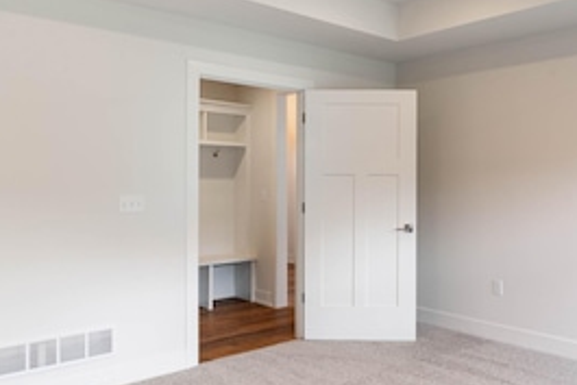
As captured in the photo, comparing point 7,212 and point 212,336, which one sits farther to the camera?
point 212,336

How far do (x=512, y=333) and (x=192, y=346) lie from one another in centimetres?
251

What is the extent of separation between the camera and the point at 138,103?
12.8 feet

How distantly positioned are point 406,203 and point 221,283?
2.73m

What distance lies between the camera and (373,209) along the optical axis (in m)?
4.60

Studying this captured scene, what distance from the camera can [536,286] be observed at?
13.1 feet

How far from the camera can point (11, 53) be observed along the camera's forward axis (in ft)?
11.5

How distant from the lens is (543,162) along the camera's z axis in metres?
3.95

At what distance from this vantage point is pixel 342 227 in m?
4.63

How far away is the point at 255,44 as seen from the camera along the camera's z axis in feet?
14.4

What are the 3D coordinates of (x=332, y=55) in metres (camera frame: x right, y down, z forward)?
(0.45, -1.25, 4.82)

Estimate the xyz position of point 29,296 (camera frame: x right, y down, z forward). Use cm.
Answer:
(-147, 62, 360)

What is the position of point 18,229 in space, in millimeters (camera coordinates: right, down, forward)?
(-1514, 212, 3553)

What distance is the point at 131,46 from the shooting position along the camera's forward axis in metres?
3.87

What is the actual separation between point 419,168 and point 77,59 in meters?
2.98

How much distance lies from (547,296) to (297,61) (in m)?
2.85

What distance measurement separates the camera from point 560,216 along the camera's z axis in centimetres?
384

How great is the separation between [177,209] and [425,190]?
90.3 inches

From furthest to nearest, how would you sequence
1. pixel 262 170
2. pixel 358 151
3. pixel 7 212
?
pixel 262 170 > pixel 358 151 > pixel 7 212

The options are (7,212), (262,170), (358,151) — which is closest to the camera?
(7,212)

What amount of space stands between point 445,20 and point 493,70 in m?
0.73

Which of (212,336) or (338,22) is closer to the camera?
(338,22)

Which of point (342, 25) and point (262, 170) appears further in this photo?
point (262, 170)
